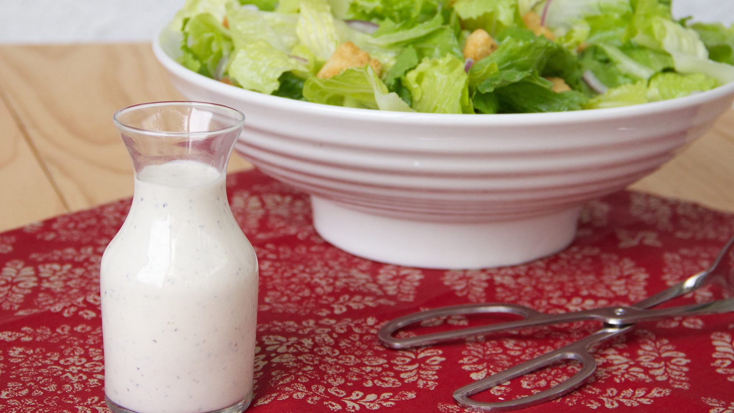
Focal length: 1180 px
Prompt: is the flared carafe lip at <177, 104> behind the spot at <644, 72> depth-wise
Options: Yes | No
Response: No

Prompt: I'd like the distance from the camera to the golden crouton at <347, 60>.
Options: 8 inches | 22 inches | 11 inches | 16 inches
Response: 22 inches

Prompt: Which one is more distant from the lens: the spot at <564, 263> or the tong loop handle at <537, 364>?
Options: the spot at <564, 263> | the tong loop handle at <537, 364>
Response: the spot at <564, 263>

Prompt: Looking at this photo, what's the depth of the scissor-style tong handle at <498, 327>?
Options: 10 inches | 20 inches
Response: 20 inches

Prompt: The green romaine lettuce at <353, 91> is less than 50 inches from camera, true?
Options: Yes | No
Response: Yes

